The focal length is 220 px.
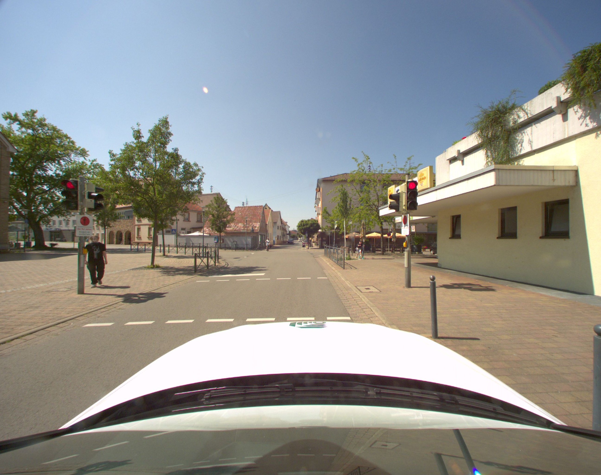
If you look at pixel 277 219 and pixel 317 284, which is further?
pixel 277 219

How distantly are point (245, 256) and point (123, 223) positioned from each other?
38922 mm

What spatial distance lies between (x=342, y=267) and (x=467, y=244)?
524 centimetres

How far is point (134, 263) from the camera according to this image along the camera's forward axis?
584 inches

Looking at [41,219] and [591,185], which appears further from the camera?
[41,219]

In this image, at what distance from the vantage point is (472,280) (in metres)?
7.14

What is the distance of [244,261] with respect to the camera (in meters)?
17.0

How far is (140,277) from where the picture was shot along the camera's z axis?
9.18 meters

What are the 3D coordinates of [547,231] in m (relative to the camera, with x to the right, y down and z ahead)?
(6.76, -0.13, 6.27)

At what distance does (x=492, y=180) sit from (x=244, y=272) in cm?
943

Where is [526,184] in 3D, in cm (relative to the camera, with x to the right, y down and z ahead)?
(549, -127, 556)

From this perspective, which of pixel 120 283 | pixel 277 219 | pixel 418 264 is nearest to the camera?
pixel 120 283

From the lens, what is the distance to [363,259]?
47.9 ft

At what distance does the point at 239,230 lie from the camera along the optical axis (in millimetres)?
38791

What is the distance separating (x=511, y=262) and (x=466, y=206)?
2721 mm

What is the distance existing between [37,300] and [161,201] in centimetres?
596

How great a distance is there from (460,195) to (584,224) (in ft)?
8.72

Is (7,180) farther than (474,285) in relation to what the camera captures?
Yes

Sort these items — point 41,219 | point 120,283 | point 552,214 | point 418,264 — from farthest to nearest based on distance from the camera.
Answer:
point 41,219 > point 418,264 > point 120,283 > point 552,214

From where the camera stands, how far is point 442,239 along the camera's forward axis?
34.7 feet

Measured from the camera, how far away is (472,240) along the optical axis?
880 cm

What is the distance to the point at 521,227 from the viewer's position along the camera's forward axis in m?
6.91

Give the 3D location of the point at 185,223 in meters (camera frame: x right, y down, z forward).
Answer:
(-23.84, -2.46, 44.83)
